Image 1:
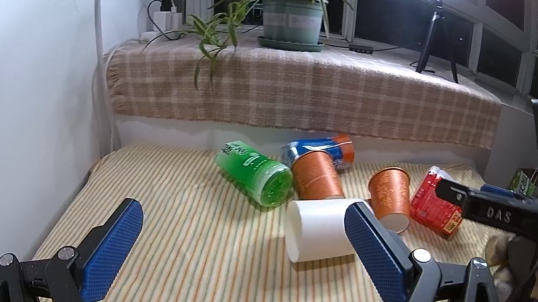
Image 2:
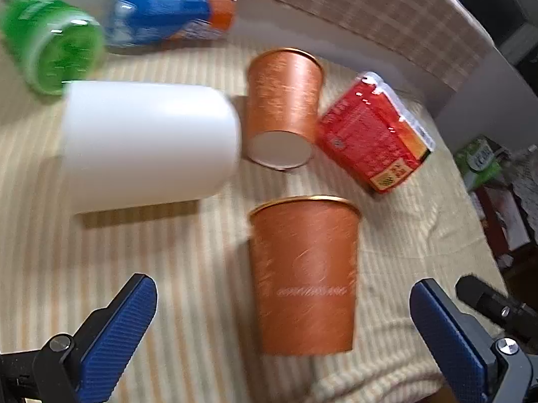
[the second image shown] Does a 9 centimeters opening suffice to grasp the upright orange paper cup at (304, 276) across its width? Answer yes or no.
Yes

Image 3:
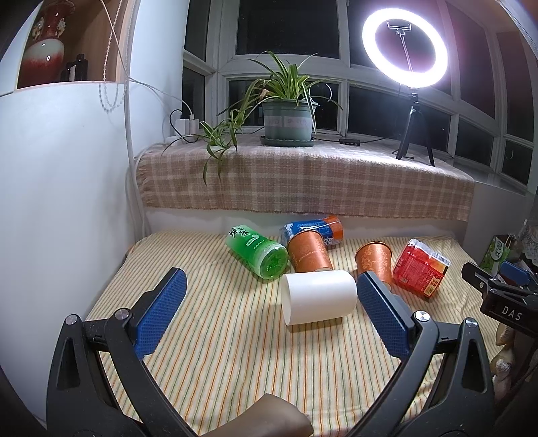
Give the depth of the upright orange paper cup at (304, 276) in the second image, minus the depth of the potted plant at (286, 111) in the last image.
-30.1 centimeters

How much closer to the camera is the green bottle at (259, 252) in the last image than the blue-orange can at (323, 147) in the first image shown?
6.0 centimeters

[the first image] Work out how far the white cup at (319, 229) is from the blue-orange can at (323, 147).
19.0 centimeters

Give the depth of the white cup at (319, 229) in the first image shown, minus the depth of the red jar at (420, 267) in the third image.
-4.1 centimeters

